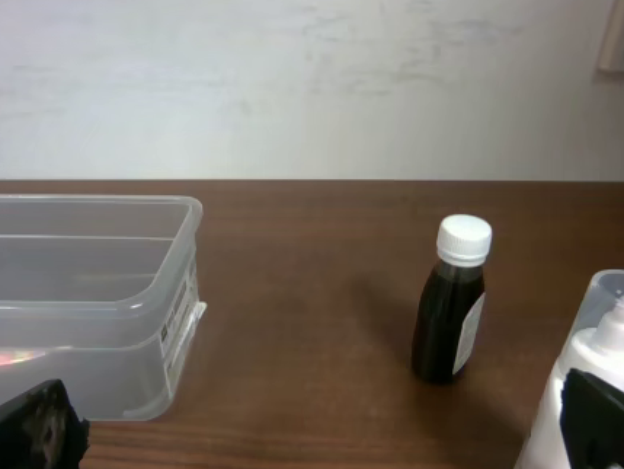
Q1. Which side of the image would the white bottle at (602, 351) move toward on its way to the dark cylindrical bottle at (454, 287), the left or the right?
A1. left

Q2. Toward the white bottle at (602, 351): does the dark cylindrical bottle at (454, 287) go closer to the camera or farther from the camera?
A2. closer

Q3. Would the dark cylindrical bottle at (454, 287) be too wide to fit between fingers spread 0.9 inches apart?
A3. yes

